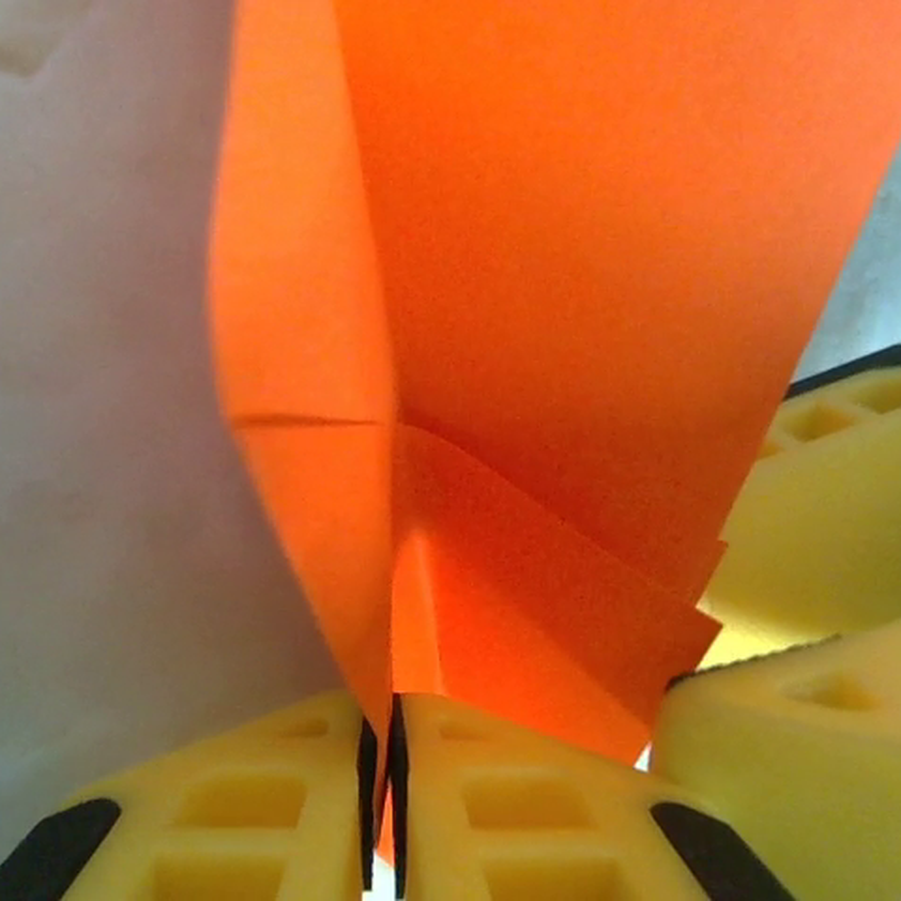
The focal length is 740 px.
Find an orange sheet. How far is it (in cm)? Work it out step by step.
Position in the image: (532, 243)
Endpoints: (213, 316), (788, 379)
Apparent size = sqrt((788 - 213)^2 + (379 - 316)^2) = 578 px
Real size: about 6.4 cm
Depth = focal length * real size / apparent size = 740 * 6.4 / 578 = 8.2 cm
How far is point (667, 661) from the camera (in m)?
0.092
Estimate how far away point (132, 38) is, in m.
0.070
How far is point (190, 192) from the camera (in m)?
0.076
